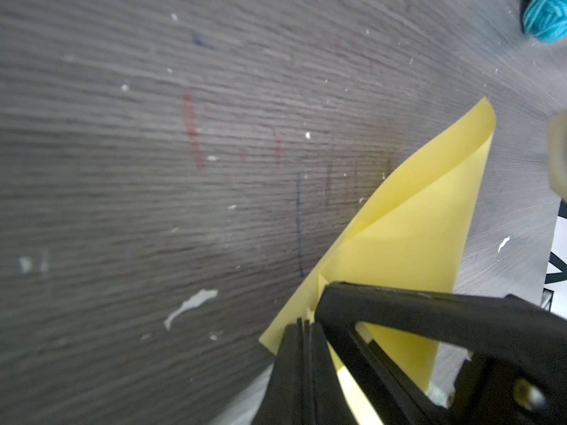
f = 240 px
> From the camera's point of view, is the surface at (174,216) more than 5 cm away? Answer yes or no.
yes
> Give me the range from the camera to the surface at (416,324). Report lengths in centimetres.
~7.3 cm
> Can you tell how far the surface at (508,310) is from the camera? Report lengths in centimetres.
~6.4 cm
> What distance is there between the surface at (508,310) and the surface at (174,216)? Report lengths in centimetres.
~9.7 cm
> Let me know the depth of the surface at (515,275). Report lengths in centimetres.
~28.6 cm
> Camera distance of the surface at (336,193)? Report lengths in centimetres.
~9.9 cm
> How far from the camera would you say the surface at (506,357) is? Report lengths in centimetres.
~5.8 cm
